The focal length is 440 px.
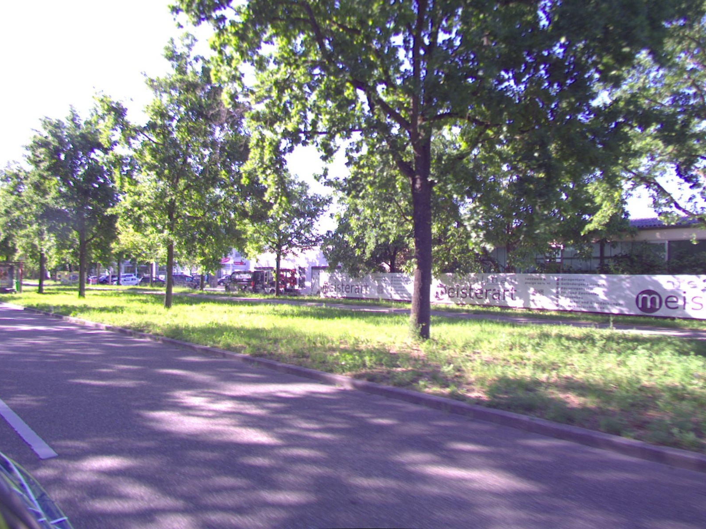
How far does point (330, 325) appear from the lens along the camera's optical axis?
12175 mm

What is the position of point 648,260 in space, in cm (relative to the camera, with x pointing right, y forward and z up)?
(1456, 2106, 18)

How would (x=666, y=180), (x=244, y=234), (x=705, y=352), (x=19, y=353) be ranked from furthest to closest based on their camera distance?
(x=244, y=234) → (x=666, y=180) → (x=19, y=353) → (x=705, y=352)

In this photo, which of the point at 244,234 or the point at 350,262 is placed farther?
the point at 350,262

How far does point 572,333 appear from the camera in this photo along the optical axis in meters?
10.1

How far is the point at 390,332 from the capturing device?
988 cm

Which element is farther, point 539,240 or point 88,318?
point 88,318

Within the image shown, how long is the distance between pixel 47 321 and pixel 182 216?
18.5 ft

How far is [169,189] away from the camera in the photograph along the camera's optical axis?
1517cm

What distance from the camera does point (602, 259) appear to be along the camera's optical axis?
74.5 feet

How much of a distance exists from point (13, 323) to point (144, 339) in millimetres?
6927

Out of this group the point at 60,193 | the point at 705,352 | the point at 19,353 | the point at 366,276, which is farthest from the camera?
the point at 366,276

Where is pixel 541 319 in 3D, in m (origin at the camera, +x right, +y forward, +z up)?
(5.94, 13.58, -1.69)

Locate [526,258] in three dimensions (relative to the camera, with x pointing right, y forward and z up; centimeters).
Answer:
(781, 1944, 26)

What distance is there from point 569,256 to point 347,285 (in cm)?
1361

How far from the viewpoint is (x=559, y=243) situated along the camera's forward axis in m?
24.3

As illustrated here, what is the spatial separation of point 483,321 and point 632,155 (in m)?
5.44

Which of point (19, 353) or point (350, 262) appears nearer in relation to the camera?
point (19, 353)

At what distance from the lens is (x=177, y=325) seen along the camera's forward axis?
11.7 meters

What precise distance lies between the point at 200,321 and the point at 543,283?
14.7 metres

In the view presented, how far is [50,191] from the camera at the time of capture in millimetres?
27142

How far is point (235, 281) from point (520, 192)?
3544 centimetres

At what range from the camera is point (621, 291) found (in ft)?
57.4
